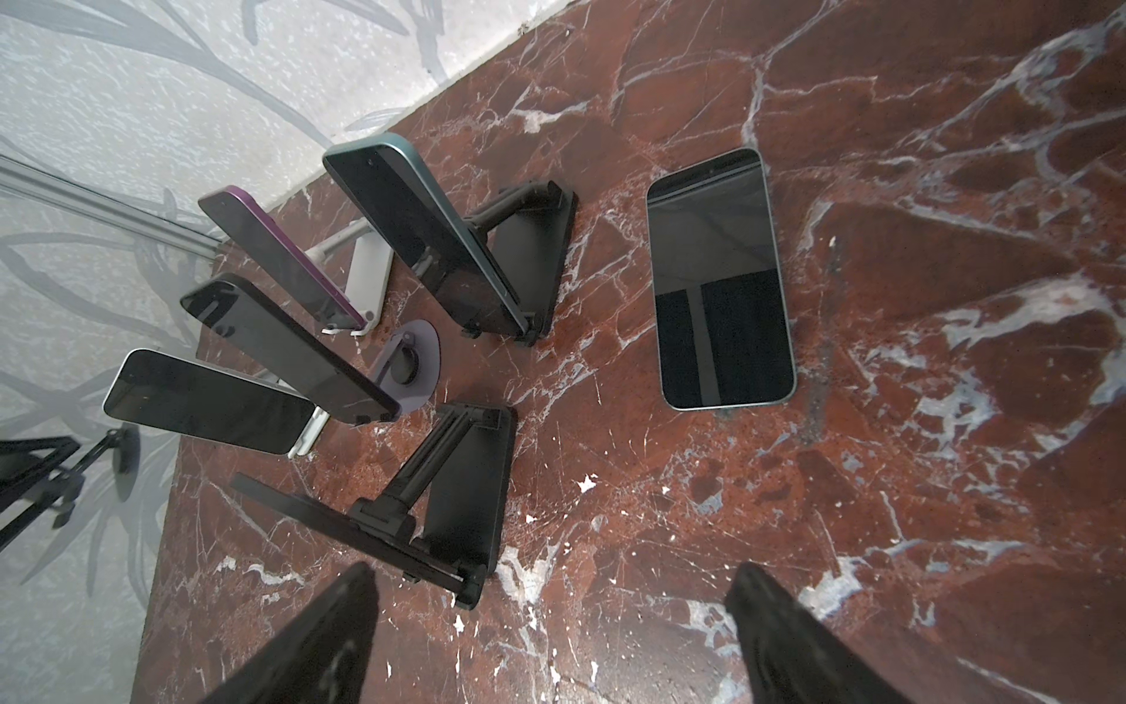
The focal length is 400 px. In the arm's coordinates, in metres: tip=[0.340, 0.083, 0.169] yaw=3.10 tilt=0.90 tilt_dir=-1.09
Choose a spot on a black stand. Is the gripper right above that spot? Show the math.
Black stand: pixel (464, 476)
Spot straight below the gripper: (694, 521)
Gap right in the picture: about -0.169 m
Gap up in the picture: about 0.025 m
Picture right, in the arm's axes = (cos(yaw), sin(yaw)) = (cos(3.10), sin(3.10)) = (-0.999, 0.042)
Picture up, in the arm's axes = (-sin(yaw), cos(yaw)) = (-0.042, -0.999)
Move = gap right * picture right + gap up * picture up = -0.169 * (-0.999, 0.042) + 0.025 * (-0.042, -0.999) = (0.168, -0.032) m
Target = tip + move = (0.340, 0.083) + (0.168, -0.032) = (0.508, 0.051) m
Length of the move = sqrt(0.168^2 + (-0.032)^2) = 0.171 m
Lined up (within 0.02 m)? 0.171 >= 0.02, so no
